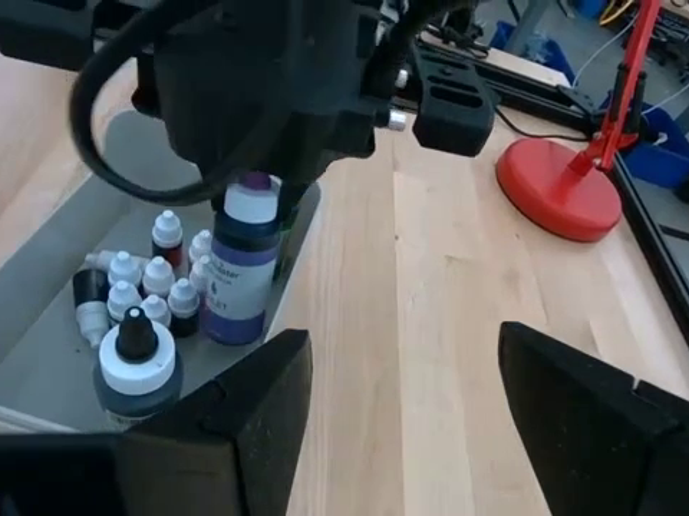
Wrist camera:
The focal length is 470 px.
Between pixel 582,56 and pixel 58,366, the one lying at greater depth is pixel 582,56.
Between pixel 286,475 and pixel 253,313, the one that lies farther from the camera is pixel 253,313.
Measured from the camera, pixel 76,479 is 4 cm away.
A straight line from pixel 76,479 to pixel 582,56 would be 372 cm long.
